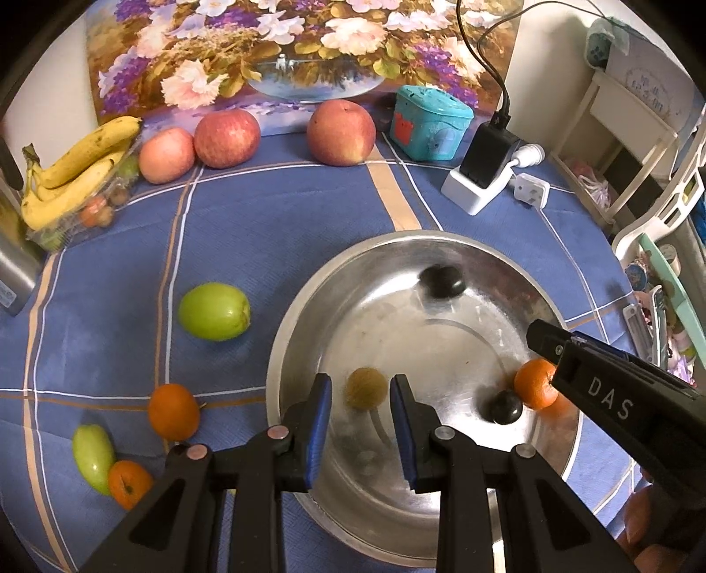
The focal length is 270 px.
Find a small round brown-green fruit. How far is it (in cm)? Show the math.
Location: (366, 386)
Edge pixels: (366, 366), (366, 410)
Size in pixels = 410 - 366 = 44 px
Real size ≈ 2.8 cm
Distance from the camera = focal length × real size / size in pixels = 270 × 2.8 / 44 = 17.2 cm
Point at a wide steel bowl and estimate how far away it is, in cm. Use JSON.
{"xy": [364, 311], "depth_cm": 19.0}
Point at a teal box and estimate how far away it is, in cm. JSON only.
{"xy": [430, 122], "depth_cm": 23.7}
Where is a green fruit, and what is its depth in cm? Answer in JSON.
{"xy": [214, 311], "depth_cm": 14.7}
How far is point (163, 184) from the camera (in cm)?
22.7
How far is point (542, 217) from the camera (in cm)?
29.0
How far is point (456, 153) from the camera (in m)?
0.32
